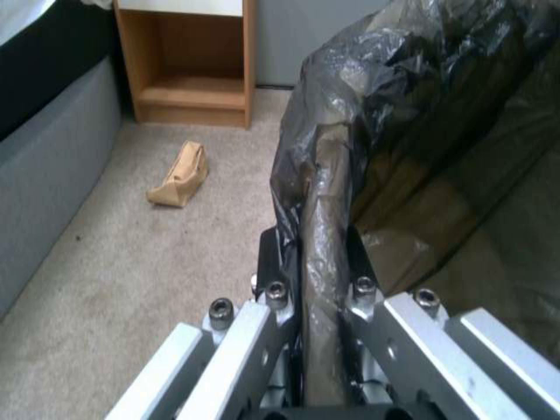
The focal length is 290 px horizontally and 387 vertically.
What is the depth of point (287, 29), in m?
1.143
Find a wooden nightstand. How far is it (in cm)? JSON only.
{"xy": [189, 48], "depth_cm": 117.0}
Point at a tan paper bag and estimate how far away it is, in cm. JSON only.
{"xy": [187, 174], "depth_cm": 73.8}
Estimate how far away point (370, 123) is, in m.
0.141
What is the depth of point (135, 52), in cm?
93.7
